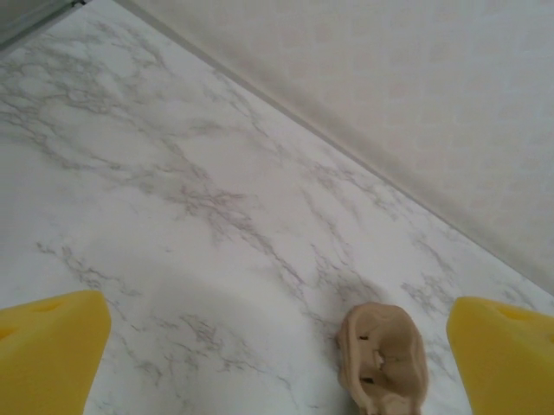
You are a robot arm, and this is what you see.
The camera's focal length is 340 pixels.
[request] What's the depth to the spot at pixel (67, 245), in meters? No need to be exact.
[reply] 0.30 m.
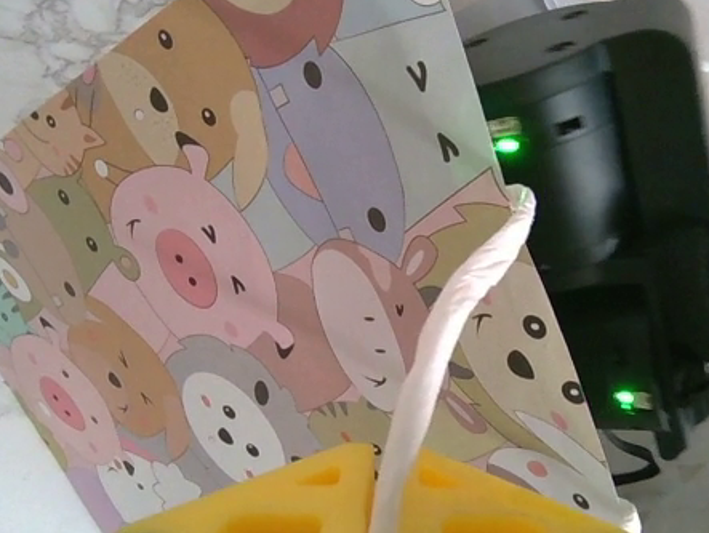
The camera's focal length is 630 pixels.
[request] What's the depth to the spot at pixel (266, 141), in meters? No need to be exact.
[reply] 0.16 m.
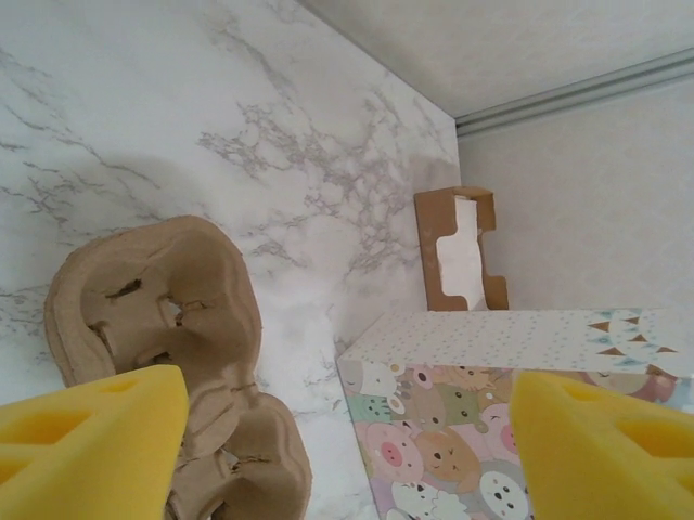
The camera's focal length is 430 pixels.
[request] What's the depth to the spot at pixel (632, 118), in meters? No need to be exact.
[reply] 0.68 m.
